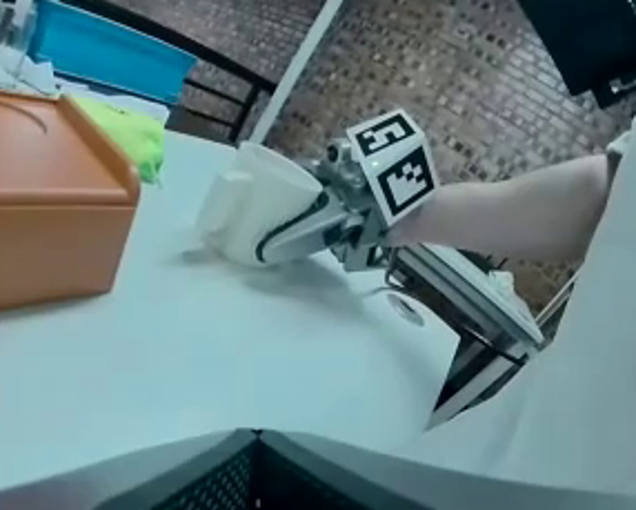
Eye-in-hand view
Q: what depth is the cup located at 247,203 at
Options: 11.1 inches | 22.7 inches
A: 11.1 inches
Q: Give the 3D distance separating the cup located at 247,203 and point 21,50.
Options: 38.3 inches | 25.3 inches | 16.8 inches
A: 16.8 inches
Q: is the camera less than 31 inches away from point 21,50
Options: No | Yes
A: Yes
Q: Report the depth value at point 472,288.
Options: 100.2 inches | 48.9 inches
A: 48.9 inches
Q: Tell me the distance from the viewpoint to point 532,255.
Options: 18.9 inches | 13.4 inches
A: 13.4 inches
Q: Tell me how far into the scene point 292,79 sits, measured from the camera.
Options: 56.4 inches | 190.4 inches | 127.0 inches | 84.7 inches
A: 84.7 inches
